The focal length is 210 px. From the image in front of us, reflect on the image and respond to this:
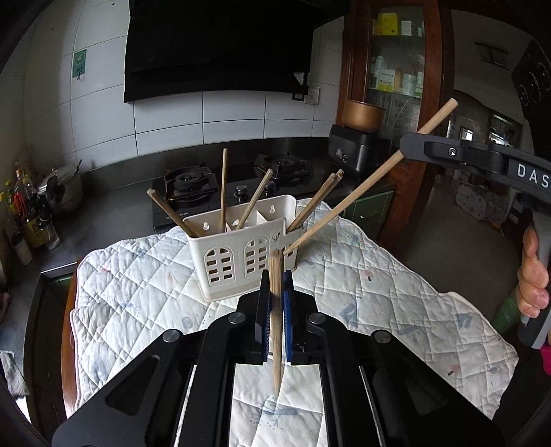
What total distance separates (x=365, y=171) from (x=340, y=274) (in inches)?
27.24

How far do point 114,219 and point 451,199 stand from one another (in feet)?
15.394

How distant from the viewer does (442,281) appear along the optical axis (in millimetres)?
1417

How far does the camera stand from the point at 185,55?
0.601 meters

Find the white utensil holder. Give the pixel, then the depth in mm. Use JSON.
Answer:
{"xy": [238, 261], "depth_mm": 324}

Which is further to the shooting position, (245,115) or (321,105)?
(321,105)

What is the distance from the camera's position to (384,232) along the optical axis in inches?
46.04

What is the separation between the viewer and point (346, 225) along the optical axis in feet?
1.866

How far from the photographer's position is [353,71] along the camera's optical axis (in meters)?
1.017

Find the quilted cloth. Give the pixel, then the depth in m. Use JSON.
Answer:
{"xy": [396, 303], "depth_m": 0.354}

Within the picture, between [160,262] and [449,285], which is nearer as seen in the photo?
[160,262]

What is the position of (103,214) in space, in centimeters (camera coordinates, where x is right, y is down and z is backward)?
(-64.5, -3.0, -58.8)

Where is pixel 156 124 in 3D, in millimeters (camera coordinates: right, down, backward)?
(-550, -446, -773)

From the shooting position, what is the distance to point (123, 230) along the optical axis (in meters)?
0.523

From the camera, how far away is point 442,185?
3.594m

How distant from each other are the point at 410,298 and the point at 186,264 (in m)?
0.476

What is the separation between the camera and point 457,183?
3.312 metres

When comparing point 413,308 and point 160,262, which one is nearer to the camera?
point 413,308

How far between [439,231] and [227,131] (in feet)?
8.581
